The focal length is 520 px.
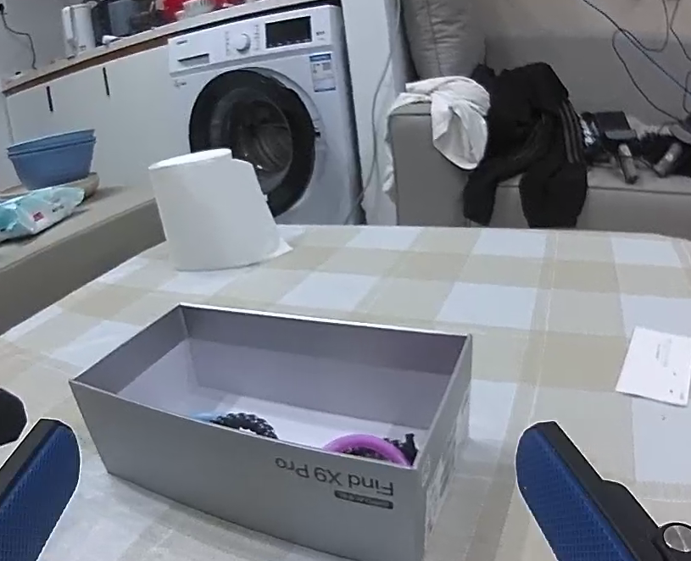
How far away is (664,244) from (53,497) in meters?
0.576

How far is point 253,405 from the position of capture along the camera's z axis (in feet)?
1.035

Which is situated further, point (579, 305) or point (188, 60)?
point (188, 60)

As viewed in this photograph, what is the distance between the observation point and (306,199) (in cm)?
154.9

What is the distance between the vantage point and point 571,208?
1.083 meters

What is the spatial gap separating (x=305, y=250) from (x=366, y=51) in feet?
3.260

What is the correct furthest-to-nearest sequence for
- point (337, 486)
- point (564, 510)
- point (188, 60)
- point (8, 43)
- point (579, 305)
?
1. point (8, 43)
2. point (188, 60)
3. point (579, 305)
4. point (337, 486)
5. point (564, 510)

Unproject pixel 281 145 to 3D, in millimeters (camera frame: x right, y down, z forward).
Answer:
(-196, -418, 1570)

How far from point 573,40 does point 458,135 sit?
75.5 centimetres

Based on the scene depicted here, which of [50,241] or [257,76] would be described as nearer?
[50,241]

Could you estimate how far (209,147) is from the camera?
1603 millimetres

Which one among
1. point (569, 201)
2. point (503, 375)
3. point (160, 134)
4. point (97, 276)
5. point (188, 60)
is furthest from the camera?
point (160, 134)

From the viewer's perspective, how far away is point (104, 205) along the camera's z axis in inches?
28.71

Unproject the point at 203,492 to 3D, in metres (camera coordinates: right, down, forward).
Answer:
(-0.065, 0.100, 0.224)

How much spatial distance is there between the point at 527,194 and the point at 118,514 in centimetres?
108.4

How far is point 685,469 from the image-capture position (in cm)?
21.7

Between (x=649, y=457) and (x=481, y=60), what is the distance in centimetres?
149.9

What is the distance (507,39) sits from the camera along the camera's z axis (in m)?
1.562

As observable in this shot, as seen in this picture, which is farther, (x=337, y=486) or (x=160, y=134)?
(x=160, y=134)

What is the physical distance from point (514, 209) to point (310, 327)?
0.978 meters

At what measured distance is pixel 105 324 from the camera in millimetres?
445

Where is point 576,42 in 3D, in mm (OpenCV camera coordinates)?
(774, -769, 1467)

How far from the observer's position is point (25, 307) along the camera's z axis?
0.518 metres
